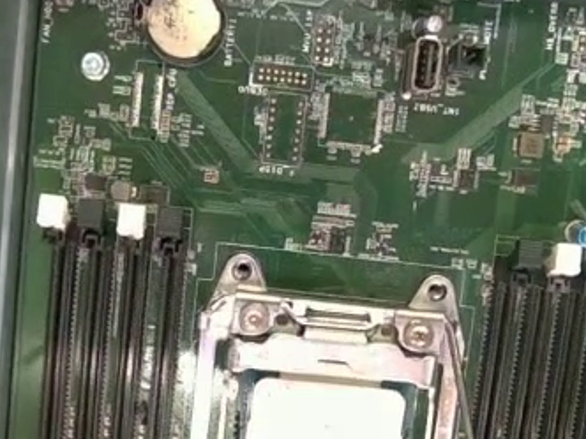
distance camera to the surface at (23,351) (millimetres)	201
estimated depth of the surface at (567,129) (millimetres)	201
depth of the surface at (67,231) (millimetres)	191
